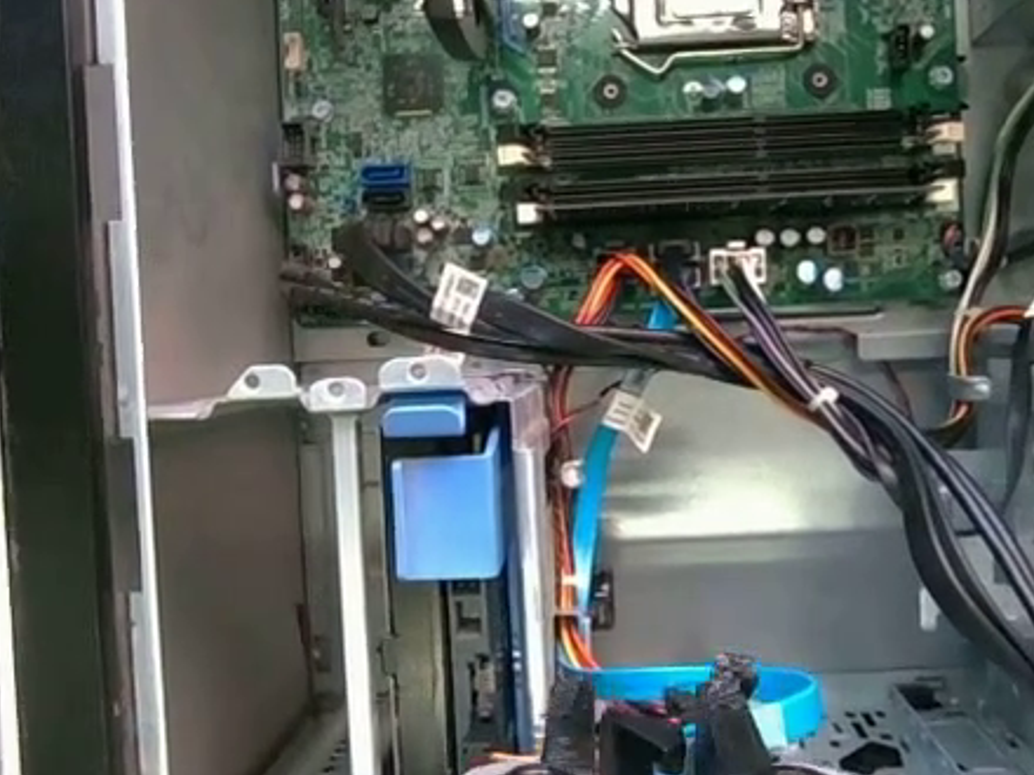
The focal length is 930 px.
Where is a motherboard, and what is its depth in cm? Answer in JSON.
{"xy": [600, 15], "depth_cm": 33.6}
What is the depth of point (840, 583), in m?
0.354
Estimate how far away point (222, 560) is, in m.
0.277
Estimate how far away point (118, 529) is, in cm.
18.8
